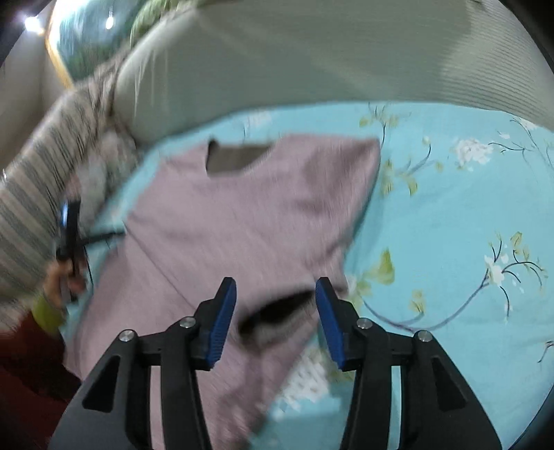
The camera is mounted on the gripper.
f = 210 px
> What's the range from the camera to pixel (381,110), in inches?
11.5in
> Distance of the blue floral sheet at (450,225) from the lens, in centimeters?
15.6cm
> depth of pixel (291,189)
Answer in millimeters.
271mm
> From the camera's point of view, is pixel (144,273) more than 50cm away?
no
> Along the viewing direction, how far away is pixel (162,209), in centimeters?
34.4cm
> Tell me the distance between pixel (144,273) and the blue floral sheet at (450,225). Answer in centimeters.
41.4cm
